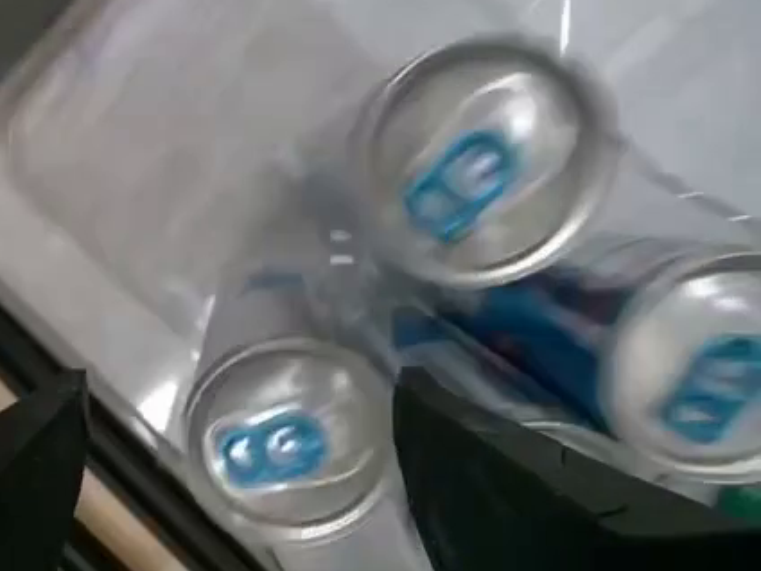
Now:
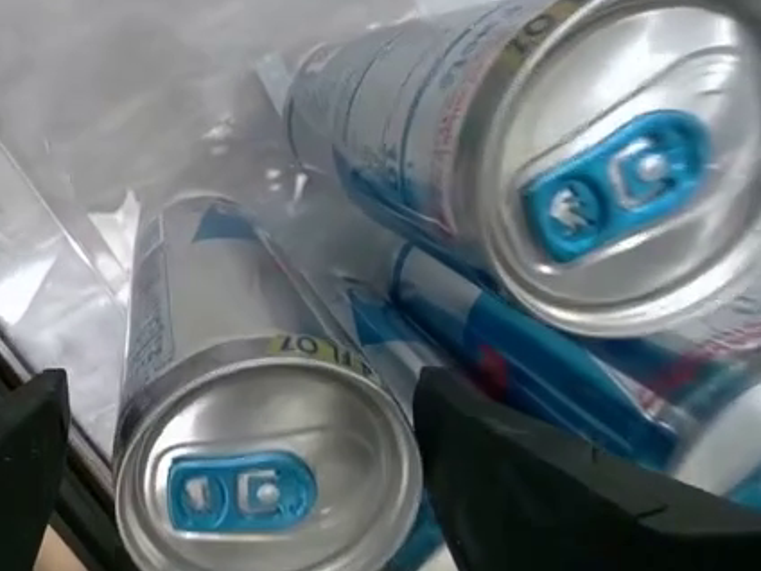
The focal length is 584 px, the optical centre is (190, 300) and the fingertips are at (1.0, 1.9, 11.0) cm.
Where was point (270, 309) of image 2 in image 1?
[282, 323]
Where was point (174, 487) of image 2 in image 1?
[224, 450]
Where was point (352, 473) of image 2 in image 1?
[354, 422]
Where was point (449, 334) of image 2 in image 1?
[470, 330]
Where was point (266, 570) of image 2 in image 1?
[310, 508]
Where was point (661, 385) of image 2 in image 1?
[596, 314]
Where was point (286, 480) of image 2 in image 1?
[302, 434]
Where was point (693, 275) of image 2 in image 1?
[556, 229]
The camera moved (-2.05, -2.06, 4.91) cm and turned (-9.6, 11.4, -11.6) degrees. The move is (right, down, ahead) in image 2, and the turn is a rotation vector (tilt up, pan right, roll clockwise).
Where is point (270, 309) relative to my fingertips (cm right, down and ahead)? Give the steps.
Same point in image 1: (282, 323)
Lens distortion: small
Corrected for the turn = (282, 323) rotated by (9.6, -11.4, 11.6) degrees = (169, 232)
Shift in x = 169 − 270 = -101 px
Pixels from centre = 169 − 190 = -21 px
Depth = (focal length × move right − pixels from centre × move ahead) / shift = (584 × (-2.05) − (-21) × 4.91) / (-101) = (-1197.2 − (-103.11)) / (-101) = -1094.09 / (-101) = 10.8 cm
Right of the camera = (x − centre x) × depth / focal length = (270 − 190) × 10.8 / 584 = 1.5 cm
Down from the camera = (y − centre y) × depth / focal length = (309 − 300) × 10.8 / 584 = 0.2 cm
Offset = (right, down, depth) − fingertips = (1.5, 0.2, 10.8) − (1.0, 1.9, 11.0) = (0.5, -1.7, -0.2) cm
Is that point where the fingertips would close? maybe
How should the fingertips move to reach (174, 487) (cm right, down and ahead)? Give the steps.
Same point in image 1: (224, 450)
Lens distortion: small
Corrected for the turn = (224, 450) rotated by (9.6, -11.4, 11.6) degrees = (88, 343)
Shift in y = 343 − 487 = -144 px
Pixels from centre = 343 − 300 = 43 px
Depth = (focal length × move down − pixels from centre × move ahead) / shift = (584 × (-2.06) − 43 × 4.91) / (-144) = (-1203.04 − 211.13) / (-144) = -1414.17 / (-144) = 9.8 cm
Right of the camera = (x − centre x) × depth / focal length = (174 − 190) × 9.8 / 584 = -0.3 cm
Down from the camera = (y − centre y) × depth / focal length = (487 − 300) × 9.8 / 584 = 3.1 cm
Offset = (right, down, depth) − fingertips = (-0.3, 3.1, 9.8) − (1.0, 1.9, 11.0) = (-1.3, 1.2, -1.2) cm
Is that point where the fingertips would close? yes
